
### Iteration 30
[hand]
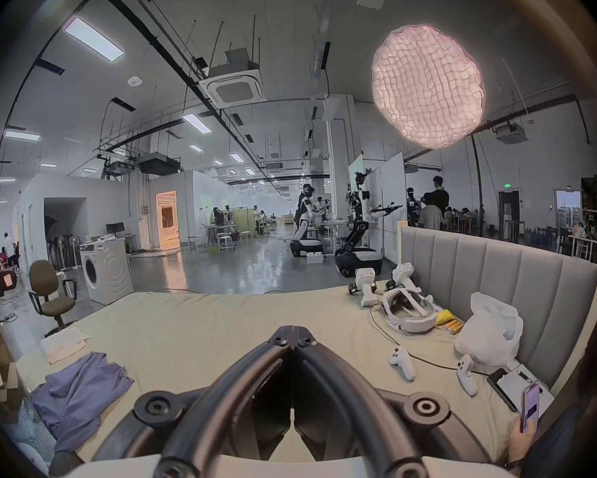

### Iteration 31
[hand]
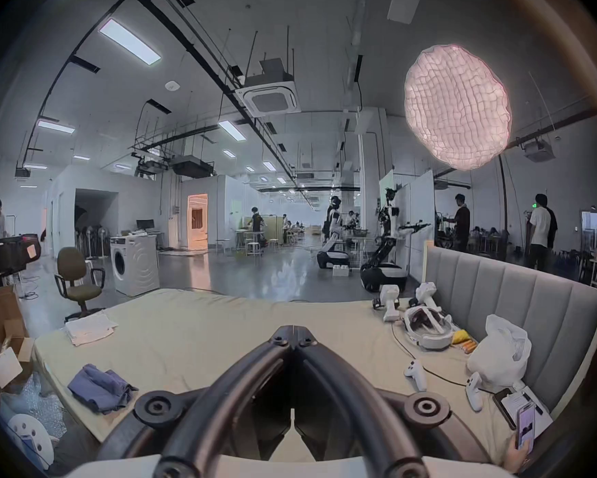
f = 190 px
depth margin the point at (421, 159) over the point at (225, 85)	375 cm
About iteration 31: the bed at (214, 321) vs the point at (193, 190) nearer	the bed at (214, 321)
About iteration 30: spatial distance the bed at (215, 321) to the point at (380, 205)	339 cm
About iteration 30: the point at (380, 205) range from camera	340 cm
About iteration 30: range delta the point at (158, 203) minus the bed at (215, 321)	556 cm
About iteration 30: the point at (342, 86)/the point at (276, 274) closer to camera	the point at (276, 274)
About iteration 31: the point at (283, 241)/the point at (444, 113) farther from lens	the point at (283, 241)
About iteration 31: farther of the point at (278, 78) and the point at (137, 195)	the point at (137, 195)
